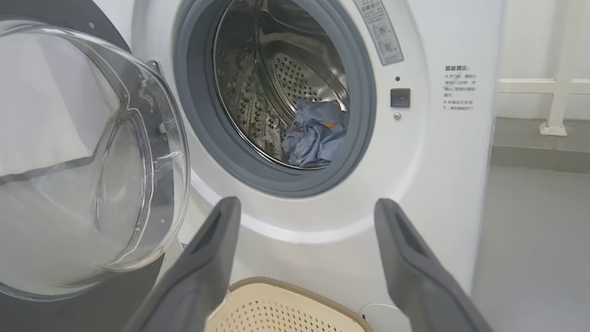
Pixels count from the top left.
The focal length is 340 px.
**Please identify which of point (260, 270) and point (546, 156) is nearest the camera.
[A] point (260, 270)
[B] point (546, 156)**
A

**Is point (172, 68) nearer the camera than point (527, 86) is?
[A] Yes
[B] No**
A

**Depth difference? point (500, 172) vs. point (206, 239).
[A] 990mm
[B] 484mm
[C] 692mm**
A

